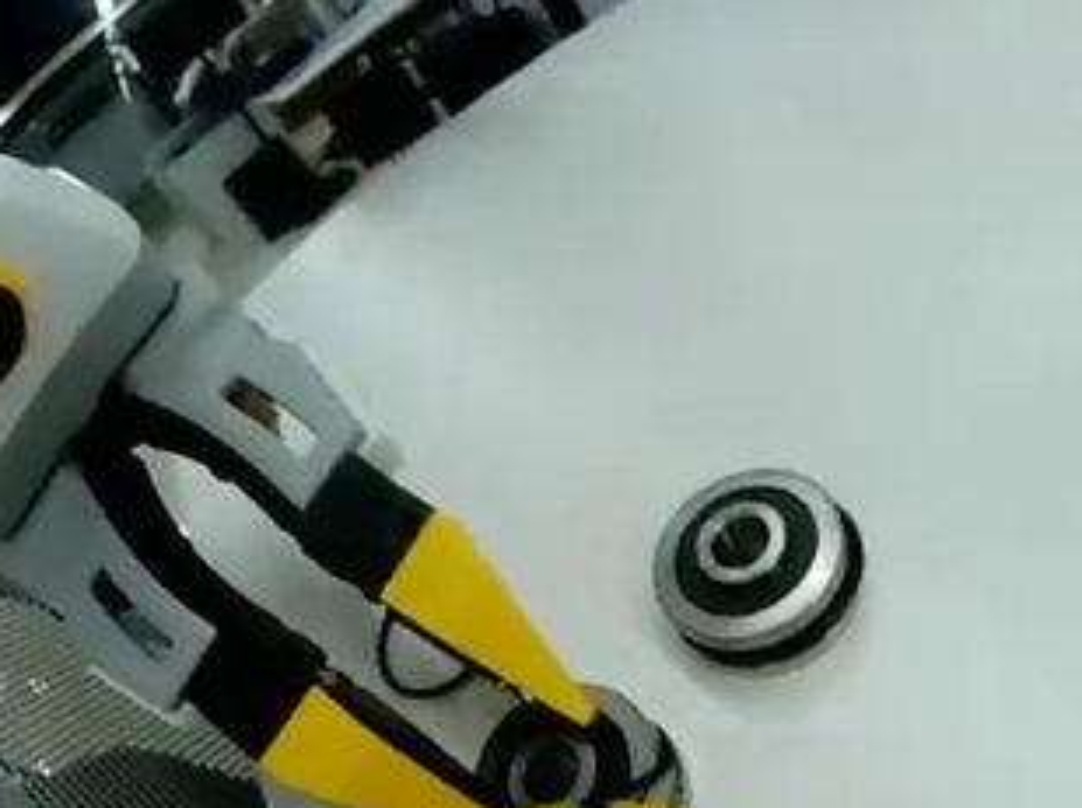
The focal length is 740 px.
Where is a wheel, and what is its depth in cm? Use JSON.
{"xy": [754, 561], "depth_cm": 14.4}
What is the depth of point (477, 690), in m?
0.179
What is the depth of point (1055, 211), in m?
0.191
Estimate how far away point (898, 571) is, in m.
0.147
